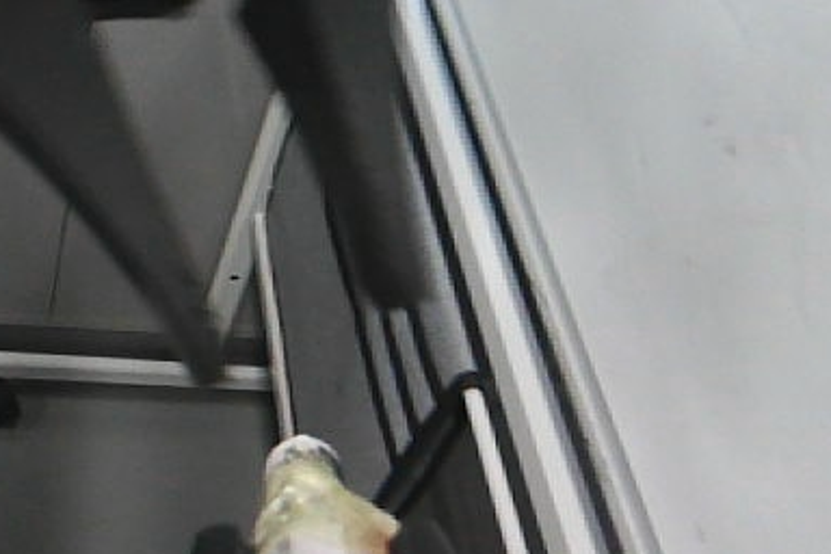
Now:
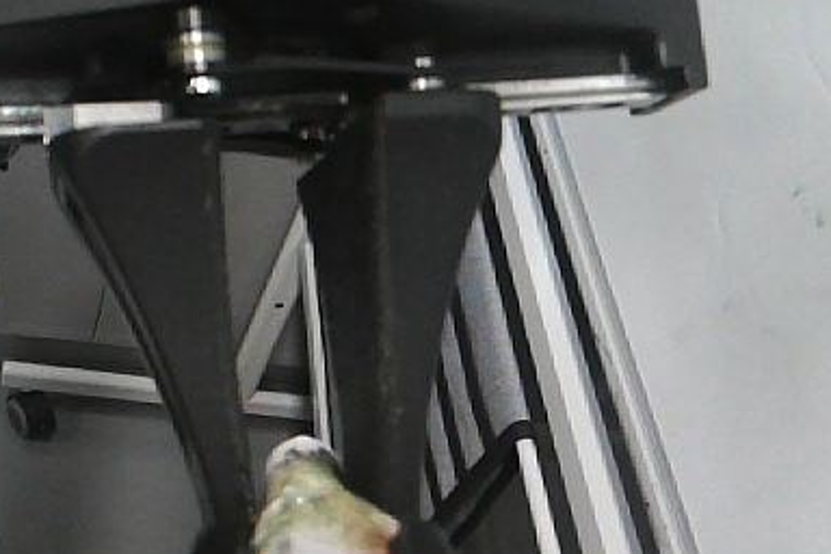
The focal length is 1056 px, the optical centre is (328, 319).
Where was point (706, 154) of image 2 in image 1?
[625, 92]
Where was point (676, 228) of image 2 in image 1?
[600, 168]
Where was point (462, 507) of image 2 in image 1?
[418, 462]
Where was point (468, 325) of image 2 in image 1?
[412, 280]
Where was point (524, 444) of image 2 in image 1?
[472, 394]
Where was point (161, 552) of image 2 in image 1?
[133, 531]
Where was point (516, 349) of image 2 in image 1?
[459, 301]
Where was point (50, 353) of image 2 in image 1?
[9, 339]
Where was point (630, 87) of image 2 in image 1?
moved
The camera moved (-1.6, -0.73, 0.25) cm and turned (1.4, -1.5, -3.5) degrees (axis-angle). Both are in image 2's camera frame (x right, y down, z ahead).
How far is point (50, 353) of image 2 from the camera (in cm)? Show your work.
Match in image 1: (9, 339)
Lens distortion: small
Corrected for the turn = (9, 339) rotated by (-1.4, 1.5, 3.5) degrees = (37, 346)
Disparity in x = 37 - 50 = -13 px
Pixels from centre = 37 - 328 = -291 px
Depth = (focal length × move right - pixels from centre × move ahead) / disparity = (1056 × (-1.6) - (-291) × 0.25) / (-13) = (-1689.6 - (-72.75)) / (-13) = -1616.85 / (-13) = 124.4 cm
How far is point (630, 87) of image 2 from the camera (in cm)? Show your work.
Match in image 1: it moved, so can't triangulate
Estimated depth ≈ 17.7 cm
